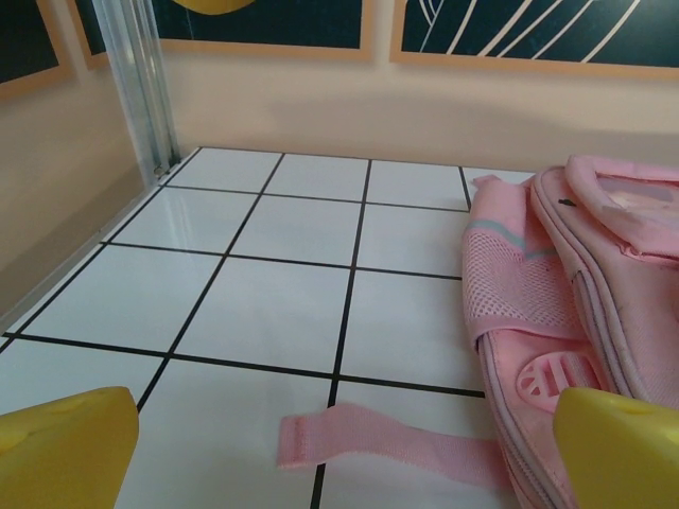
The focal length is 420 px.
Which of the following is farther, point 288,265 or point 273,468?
point 288,265

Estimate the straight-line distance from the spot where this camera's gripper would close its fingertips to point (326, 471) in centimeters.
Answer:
12.0

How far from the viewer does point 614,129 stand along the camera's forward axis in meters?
0.428

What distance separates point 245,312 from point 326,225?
0.391 ft

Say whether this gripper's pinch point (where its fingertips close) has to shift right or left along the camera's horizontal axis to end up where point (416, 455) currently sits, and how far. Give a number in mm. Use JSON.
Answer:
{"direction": "right", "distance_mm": 36}

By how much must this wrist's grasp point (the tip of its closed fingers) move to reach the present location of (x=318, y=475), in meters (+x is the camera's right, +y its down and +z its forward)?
(-0.010, 0.067, 0.099)

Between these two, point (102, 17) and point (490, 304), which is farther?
point (102, 17)

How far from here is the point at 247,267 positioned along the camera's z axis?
0.315 metres

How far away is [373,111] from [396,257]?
20.1cm

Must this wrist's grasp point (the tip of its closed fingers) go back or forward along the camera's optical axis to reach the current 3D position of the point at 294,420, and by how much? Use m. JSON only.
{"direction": "forward", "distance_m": 0.120}

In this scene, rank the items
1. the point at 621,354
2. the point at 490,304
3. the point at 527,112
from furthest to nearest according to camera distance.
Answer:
1. the point at 527,112
2. the point at 490,304
3. the point at 621,354

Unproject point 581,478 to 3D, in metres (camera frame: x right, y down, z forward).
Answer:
(0.051, 0.046, 0.086)

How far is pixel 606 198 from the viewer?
0.861ft

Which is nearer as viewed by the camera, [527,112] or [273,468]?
[273,468]

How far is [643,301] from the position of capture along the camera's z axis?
7.35 inches

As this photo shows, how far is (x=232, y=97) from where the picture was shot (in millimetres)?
468

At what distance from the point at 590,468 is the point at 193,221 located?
0.341 metres

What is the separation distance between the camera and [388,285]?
302 mm

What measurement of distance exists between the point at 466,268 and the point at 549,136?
265 mm

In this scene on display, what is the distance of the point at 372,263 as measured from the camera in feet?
1.057

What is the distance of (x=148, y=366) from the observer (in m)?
0.240

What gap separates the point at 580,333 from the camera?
0.699ft

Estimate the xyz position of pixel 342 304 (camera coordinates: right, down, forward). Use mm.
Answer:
(3, 32, 285)

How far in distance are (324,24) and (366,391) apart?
0.358m

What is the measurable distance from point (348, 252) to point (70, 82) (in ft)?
0.985

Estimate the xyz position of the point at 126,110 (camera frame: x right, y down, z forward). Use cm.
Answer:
(-23.1, -16.0, 45.6)

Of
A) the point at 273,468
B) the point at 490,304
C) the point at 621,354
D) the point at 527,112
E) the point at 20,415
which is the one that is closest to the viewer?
the point at 20,415
